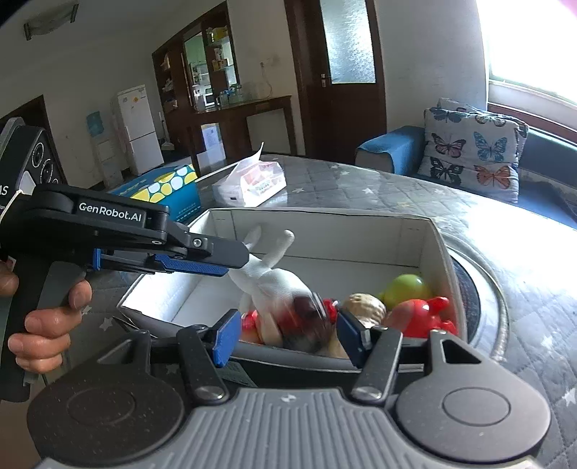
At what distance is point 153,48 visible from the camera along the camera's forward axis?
3.27 m

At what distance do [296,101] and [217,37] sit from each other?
155.6 centimetres

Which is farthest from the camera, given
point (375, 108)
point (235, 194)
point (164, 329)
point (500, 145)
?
point (375, 108)

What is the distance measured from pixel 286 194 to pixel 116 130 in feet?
14.42

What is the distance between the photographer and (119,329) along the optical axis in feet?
0.90

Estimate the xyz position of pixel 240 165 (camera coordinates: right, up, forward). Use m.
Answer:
(-0.084, 0.150, 0.462)

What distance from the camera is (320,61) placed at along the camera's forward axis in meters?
2.09

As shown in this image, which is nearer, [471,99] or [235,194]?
[235,194]

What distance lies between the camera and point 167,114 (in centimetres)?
395.2

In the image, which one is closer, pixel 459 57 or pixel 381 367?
pixel 381 367

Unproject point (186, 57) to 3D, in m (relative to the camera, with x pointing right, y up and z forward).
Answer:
(-1.600, 3.049, 3.246)

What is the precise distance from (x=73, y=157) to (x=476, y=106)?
502.5cm

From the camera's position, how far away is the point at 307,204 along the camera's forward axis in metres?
0.47

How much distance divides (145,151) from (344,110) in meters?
3.10

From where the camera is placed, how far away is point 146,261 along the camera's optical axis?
18.7 cm

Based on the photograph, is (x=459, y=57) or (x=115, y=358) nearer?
(x=115, y=358)

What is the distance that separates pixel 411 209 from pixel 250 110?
6.862 ft

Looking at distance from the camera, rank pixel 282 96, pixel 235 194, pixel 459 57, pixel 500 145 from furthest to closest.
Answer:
1. pixel 282 96
2. pixel 459 57
3. pixel 500 145
4. pixel 235 194

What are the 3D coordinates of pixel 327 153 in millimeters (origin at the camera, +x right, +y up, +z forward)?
(392, 940, 2511)

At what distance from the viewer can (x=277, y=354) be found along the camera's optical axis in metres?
0.16

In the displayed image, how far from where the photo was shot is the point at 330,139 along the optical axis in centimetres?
240.1

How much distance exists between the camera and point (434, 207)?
0.41m

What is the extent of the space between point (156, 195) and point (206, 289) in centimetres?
21.4
